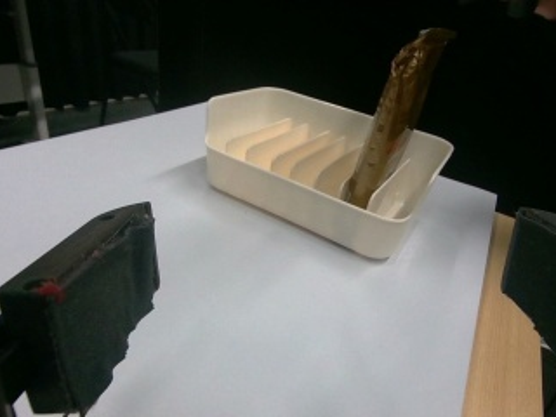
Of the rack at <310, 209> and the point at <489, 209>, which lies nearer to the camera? The rack at <310, 209>.
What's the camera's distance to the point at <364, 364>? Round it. 24 cm.
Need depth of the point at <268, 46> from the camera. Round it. 115 cm.
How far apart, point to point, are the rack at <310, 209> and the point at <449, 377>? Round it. 17 cm.
